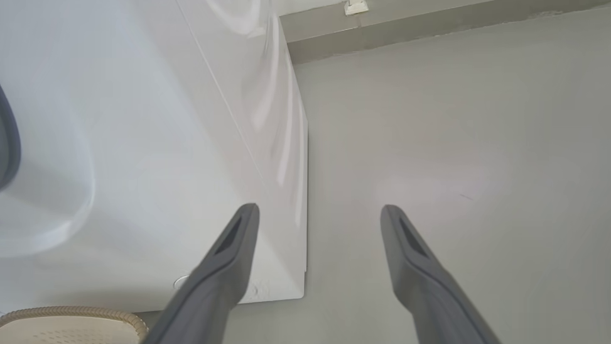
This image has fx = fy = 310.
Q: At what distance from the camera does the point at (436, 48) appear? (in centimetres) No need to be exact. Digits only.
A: 82
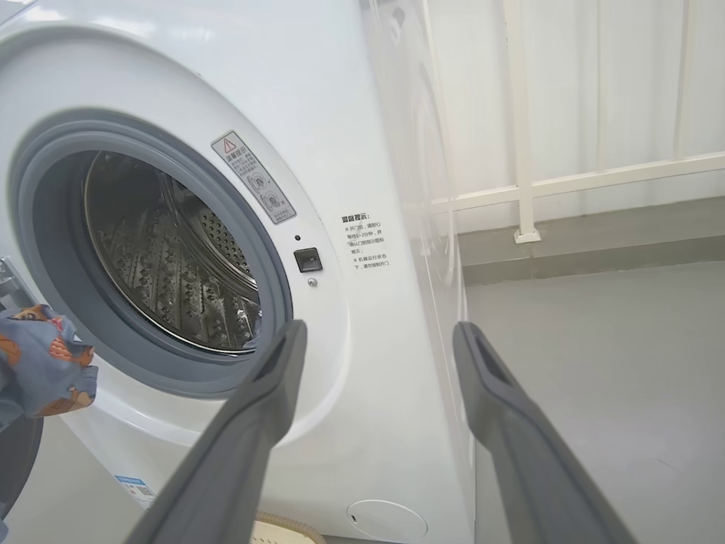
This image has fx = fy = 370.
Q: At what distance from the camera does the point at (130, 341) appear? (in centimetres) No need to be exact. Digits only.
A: 49
